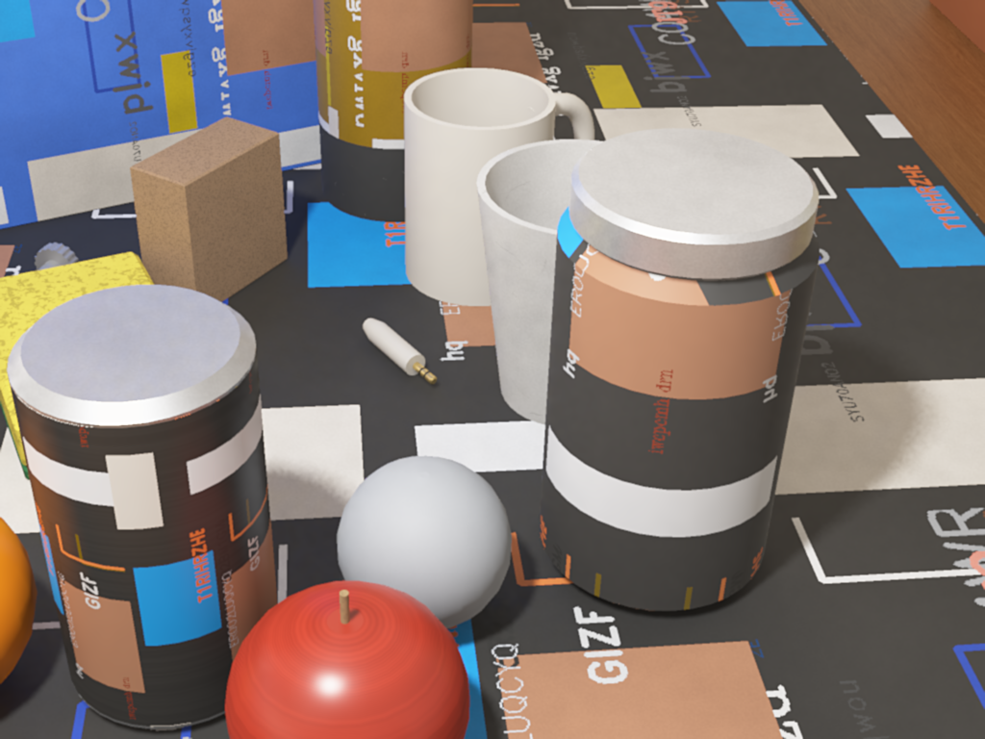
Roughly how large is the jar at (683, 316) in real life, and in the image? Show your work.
Real span ≈ 15.7 cm
Edge pixels: (665, 610), (695, 129)
Apparent span = √((695 - 665)² + (610 - 129)²) = 482 px
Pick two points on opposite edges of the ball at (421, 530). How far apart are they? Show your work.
Real span ≈ 5.4 cm
Edge pixels: (351, 497), (506, 570)
Apparent span = √((506 - 351)² + (570 - 497)²) = 171 px
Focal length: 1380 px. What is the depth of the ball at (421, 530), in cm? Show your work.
Distance from the camera = focal length × real span / apparent span = 1380 × 5.4 / 171 = 43.6 cm
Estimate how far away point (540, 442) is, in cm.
54.3
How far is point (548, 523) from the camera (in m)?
0.473
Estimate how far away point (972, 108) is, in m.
2.698
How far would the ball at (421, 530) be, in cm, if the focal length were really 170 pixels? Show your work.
Distance from the camera = focal length × real span / apparent span = 170 × 5.4 / 171 = 5.4 cm
